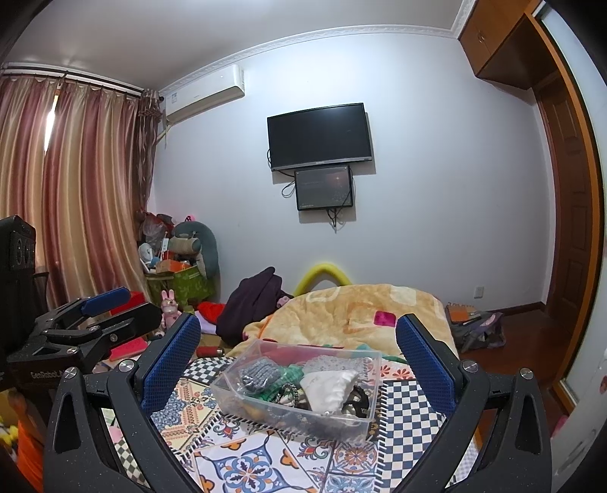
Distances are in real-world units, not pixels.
The vector from point x=285, y=358 to point x=231, y=230 has a length of 1.6 m.
Measured in 3D, the distance from point x=415, y=88 to point x=427, y=249 is 1.3 m.
Along the camera's viewing axis, point x=330, y=242 is 1.7 m out.
With point x=427, y=249 set to zero depth, point x=231, y=230 sits at 0.4 m.
The distance from the camera to point x=397, y=169 exceeds that to point x=285, y=358 by 1.0 m.
Point x=415, y=88 and point x=361, y=352 differ in depth, and the closer of them is point x=361, y=352.
The estimated distance from point x=361, y=352 to point x=397, y=169 is 1.5 m.
